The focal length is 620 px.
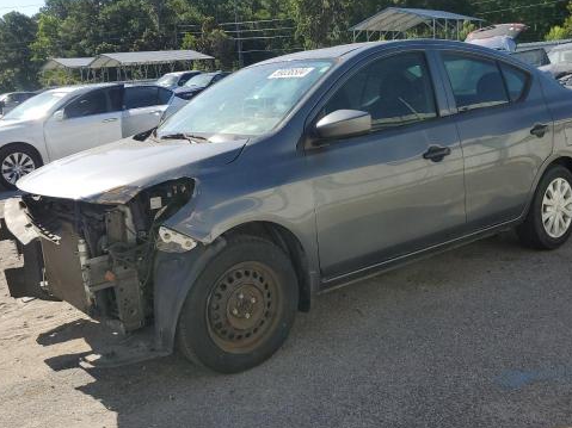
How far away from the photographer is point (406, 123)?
4.16m

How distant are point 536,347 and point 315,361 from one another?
4.26 feet

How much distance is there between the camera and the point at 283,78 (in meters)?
4.17

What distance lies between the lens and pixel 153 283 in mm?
3329

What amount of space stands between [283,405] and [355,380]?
1.45ft

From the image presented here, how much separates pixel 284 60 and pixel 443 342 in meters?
2.26

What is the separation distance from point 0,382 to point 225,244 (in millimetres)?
1653

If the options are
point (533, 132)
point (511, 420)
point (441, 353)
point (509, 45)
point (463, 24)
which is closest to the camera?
point (511, 420)

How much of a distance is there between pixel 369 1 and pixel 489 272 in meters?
52.6

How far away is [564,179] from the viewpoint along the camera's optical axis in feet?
17.1

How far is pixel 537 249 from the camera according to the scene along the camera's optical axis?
5233mm

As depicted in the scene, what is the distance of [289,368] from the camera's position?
3.54 meters

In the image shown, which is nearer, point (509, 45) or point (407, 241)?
point (407, 241)

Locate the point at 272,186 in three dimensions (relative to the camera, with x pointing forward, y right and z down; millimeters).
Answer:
(3469, -74, -155)

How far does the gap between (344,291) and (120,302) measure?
1.99 meters

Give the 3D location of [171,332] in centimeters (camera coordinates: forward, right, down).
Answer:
(319, -59, 61)

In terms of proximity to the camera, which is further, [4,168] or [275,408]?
[4,168]

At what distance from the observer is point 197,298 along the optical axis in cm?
323

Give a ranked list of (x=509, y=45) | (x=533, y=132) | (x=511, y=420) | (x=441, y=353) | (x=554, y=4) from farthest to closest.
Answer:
(x=554, y=4) → (x=509, y=45) → (x=533, y=132) → (x=441, y=353) → (x=511, y=420)

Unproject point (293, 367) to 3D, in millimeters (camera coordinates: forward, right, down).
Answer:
(3556, 41, 886)

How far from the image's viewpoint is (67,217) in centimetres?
359

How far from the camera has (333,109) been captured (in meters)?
3.83

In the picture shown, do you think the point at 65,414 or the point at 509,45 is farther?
the point at 509,45
